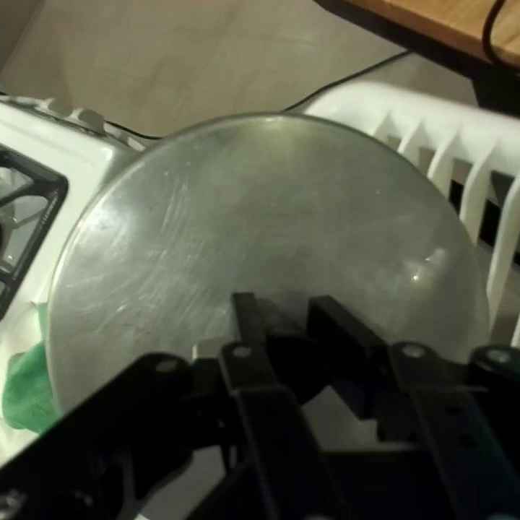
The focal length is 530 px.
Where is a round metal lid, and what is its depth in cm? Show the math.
Position in the image: (269, 206)
Edges: (55, 275), (459, 223)
Size in the image = sqrt((459 - 55)^2 + (275 - 223)^2) = 407 px
Actual size ≈ 13.5 cm
Depth = focal length * actual size / size in the image = 530 * 13.5 / 407 = 17.6 cm
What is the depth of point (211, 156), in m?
0.171
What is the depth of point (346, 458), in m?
0.093
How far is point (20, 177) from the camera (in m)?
0.597
